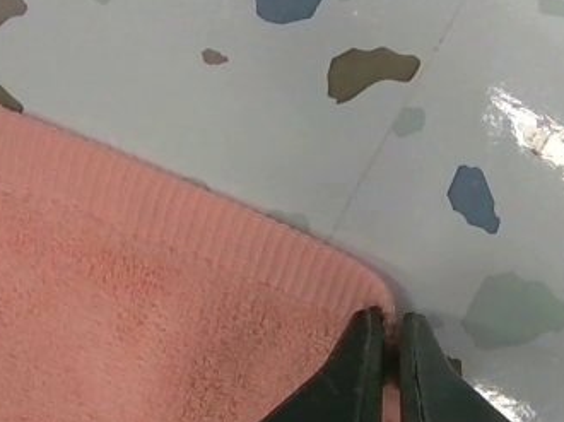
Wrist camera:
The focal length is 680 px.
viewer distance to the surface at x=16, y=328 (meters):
0.159
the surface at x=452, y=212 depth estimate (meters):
0.141
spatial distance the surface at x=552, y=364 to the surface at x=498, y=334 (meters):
0.015
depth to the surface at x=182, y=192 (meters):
0.149
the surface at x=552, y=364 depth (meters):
0.144
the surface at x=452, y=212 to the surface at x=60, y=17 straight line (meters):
0.090
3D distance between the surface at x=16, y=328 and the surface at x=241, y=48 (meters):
0.079
